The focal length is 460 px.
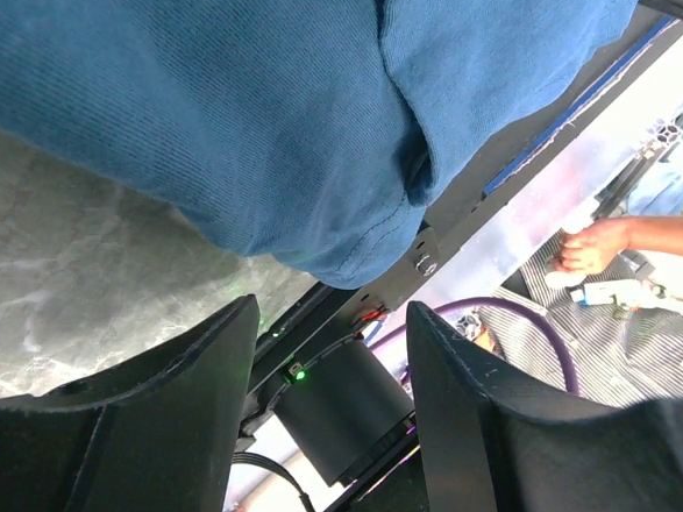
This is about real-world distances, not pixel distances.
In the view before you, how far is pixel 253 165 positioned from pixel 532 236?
0.50 m

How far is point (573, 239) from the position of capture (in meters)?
0.88

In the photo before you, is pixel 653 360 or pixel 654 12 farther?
pixel 653 360

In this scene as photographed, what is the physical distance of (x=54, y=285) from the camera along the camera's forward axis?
4.23 inches

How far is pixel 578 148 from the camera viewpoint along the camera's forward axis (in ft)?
1.18

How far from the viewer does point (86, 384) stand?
0.08 meters

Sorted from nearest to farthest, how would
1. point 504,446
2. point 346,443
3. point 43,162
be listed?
point 504,446
point 43,162
point 346,443

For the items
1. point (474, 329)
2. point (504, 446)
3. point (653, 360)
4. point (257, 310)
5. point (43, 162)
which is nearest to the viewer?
point (504, 446)

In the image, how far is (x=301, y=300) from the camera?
221 mm

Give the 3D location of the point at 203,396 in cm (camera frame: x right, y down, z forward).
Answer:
(-3.0, 3.0, 9.8)

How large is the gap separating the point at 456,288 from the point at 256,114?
0.38m

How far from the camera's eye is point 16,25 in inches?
2.02

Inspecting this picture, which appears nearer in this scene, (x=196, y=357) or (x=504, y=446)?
(x=504, y=446)

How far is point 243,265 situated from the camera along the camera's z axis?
159 mm

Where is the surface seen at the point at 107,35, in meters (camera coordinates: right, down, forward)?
(-0.033, -0.031, 0.064)

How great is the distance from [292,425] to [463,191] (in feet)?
0.51

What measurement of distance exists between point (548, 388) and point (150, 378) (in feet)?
0.23

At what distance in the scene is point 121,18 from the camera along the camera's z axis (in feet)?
0.22

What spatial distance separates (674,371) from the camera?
2.736 feet

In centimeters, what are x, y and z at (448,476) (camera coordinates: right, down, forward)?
(2.1, 4.3, 8.8)

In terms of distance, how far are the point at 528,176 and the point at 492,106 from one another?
0.19 metres

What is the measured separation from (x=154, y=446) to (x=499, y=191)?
257 mm
